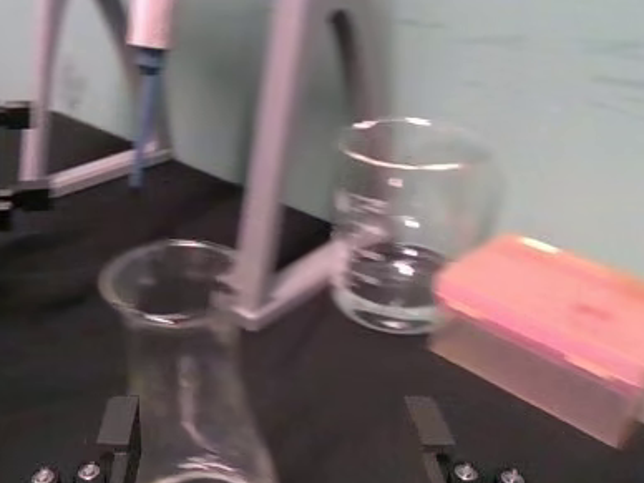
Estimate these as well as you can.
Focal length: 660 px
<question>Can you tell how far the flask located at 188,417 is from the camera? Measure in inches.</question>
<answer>8.1 in</answer>
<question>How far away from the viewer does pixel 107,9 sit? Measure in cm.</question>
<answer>58.2 cm</answer>
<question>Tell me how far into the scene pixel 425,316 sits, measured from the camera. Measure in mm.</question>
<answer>424 mm</answer>
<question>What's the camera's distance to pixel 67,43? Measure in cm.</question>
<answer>76.4 cm</answer>
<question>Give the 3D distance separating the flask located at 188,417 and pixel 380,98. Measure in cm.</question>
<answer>31.5 cm</answer>
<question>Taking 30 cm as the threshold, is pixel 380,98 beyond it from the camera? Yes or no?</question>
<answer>Yes</answer>
